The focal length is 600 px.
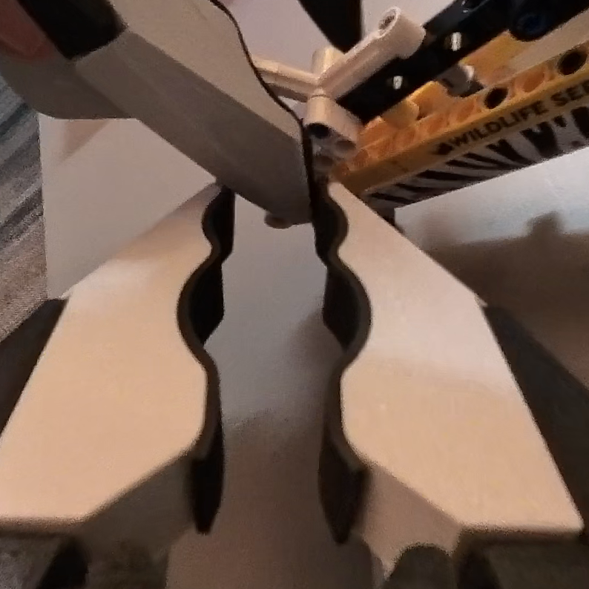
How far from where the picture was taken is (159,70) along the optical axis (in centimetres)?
9.9

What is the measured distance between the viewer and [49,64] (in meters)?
0.12

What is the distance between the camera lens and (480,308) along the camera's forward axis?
0.10 meters

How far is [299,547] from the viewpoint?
0.16 metres

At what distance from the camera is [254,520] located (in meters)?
0.17

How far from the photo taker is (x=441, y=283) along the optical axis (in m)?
0.10
